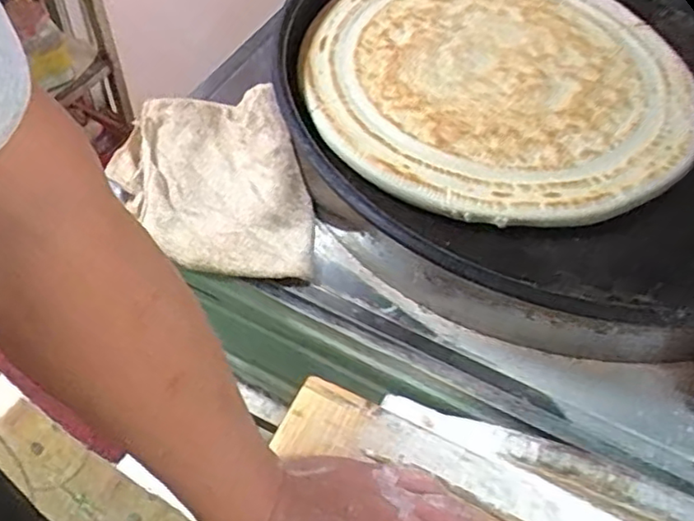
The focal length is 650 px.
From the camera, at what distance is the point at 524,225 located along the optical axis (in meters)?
0.522

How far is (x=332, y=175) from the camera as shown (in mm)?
503

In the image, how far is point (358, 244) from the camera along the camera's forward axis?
537 mm

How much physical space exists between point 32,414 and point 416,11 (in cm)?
107.8

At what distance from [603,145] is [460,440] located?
286mm

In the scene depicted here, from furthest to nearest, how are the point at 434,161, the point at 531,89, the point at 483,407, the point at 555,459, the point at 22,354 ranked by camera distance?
the point at 531,89 → the point at 434,161 → the point at 483,407 → the point at 555,459 → the point at 22,354

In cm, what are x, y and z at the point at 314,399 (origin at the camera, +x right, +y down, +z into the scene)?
(-2.3, 9.7, 45.8)

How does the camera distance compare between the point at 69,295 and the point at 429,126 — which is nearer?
the point at 69,295

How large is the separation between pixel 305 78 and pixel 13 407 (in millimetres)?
1018

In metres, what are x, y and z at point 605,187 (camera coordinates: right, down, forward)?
(0.208, -0.059, 0.534)

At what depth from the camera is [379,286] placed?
53.0 cm

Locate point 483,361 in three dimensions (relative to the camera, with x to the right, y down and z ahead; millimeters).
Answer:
(100, 74, 489)

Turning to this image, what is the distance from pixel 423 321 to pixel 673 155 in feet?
0.830

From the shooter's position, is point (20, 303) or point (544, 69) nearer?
point (20, 303)

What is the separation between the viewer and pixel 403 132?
1.854 ft

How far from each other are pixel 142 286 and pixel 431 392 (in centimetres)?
29.0

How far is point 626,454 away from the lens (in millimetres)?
444

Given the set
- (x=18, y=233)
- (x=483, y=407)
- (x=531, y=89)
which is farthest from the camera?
(x=531, y=89)

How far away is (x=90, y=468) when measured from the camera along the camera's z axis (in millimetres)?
1204

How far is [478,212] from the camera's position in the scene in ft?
1.706

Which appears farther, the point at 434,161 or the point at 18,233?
the point at 434,161

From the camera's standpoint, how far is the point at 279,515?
1.169ft
